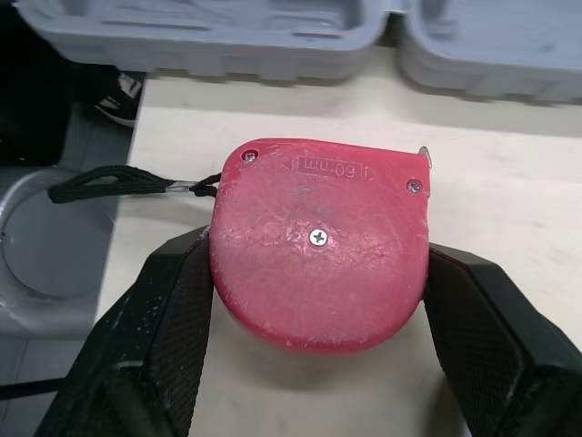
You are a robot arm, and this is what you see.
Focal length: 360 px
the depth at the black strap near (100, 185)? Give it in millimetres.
Its depth is about 110mm.
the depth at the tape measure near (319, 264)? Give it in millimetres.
Its depth is about 85mm.
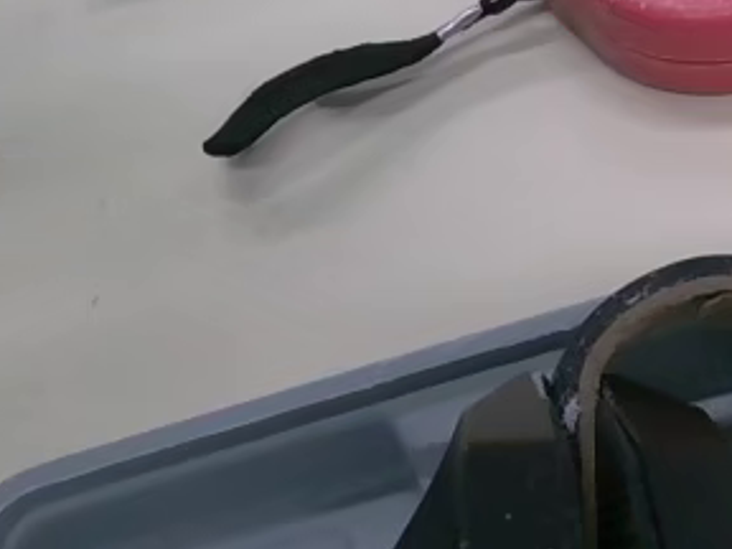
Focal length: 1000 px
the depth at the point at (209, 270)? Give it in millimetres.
Its depth is about 170mm.
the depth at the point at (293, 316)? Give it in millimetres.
Its depth is about 160mm.
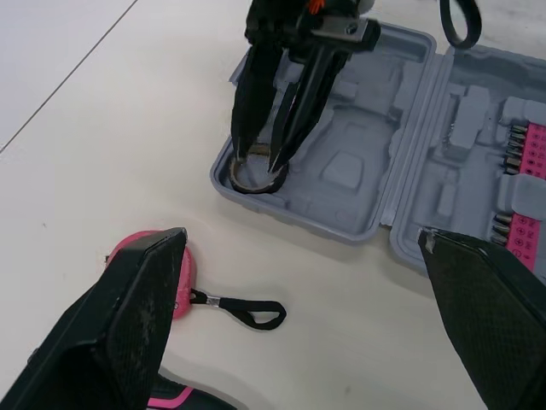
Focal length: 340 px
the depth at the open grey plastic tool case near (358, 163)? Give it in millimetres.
Its depth is about 243mm.
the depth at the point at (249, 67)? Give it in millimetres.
Its depth is about 199mm.
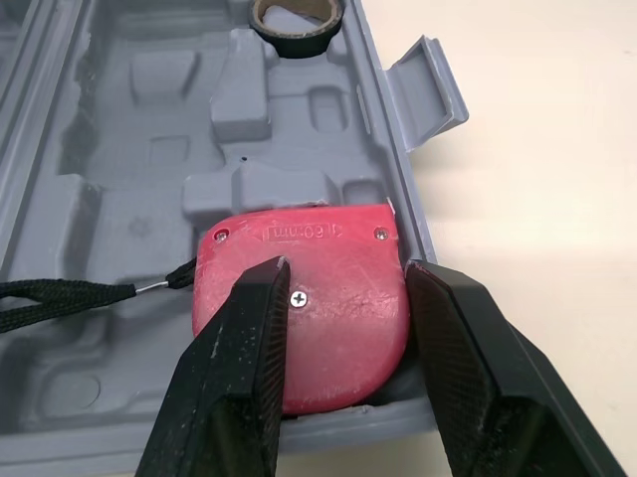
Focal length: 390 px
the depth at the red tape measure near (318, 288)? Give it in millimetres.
Its depth is about 100mm.
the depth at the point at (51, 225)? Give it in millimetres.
Its depth is about 117mm.
